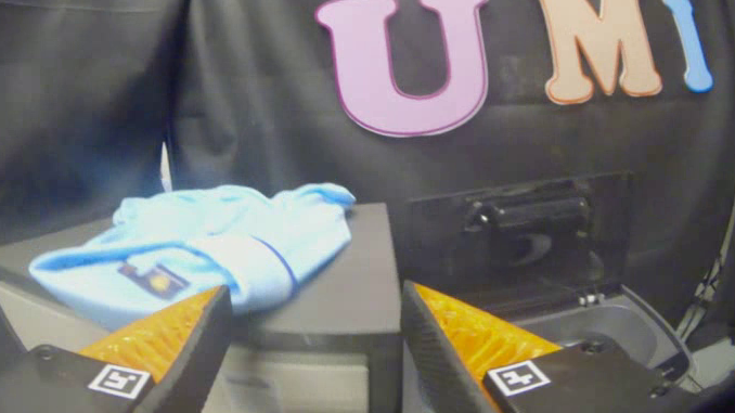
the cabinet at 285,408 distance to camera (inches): 8.1
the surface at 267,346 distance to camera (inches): 7.3
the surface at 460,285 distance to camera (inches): 22.0
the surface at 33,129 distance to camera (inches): 15.1
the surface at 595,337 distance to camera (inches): 19.6
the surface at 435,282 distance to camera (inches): 22.1
